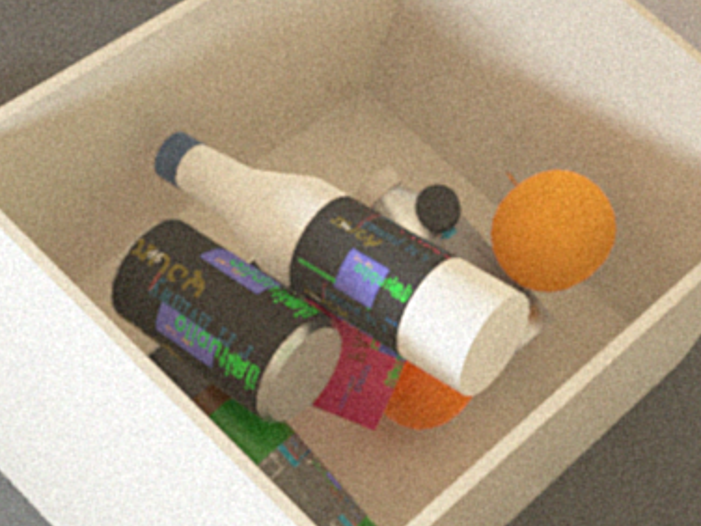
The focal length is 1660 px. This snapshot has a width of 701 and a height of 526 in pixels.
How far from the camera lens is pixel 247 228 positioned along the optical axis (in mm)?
905

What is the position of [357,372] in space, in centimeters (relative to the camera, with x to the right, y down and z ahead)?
(0.4, 6.2, 94.8)

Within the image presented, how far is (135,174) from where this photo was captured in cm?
99.2

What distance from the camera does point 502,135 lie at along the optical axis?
1.113m

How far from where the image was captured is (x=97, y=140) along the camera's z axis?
3.025 feet

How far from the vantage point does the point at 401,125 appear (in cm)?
117.7

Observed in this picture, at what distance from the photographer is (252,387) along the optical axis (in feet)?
2.860

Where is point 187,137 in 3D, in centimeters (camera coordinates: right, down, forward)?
(-9.4, -7.2, 95.0)

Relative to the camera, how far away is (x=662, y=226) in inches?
41.47

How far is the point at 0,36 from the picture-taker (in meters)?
1.143

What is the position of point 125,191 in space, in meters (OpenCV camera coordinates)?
(-0.136, -0.043, 0.998)

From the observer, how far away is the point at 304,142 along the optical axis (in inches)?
45.20

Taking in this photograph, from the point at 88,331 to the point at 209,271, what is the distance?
13.2cm
